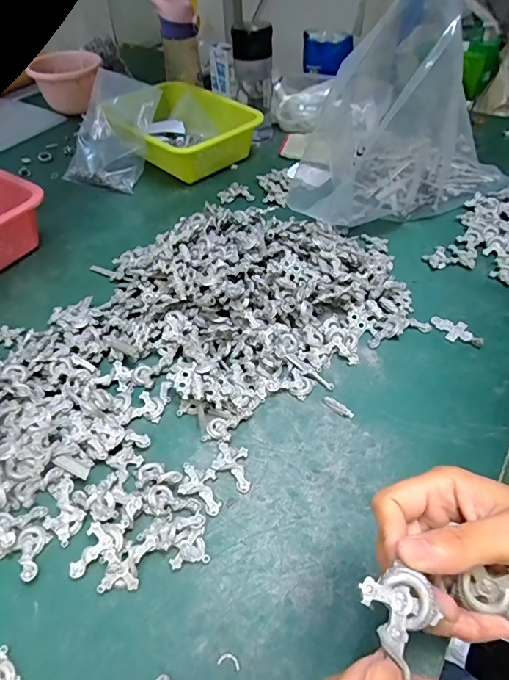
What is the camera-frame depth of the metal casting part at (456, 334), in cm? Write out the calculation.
Opposite edges: (434, 327), (482, 338)
True size parallel to the image plane ≈ 5.4 cm
Apparent size = √((482 - 434)² + (338 - 327)²) = 49 px
Focal length ≈ 440 px
Depth = focal length · true size / apparent size = 440 · 5.4 / 49 = 48.5 cm
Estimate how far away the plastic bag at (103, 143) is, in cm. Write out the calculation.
Opposite edges: (134, 79), (99, 187)
True size parallel to the image plane ≈ 19.1 cm
Apparent size = √((134 - 99)² + (187 - 79)²) = 114 px
Depth = focal length · true size / apparent size = 440 · 19.1 / 114 = 73.7 cm
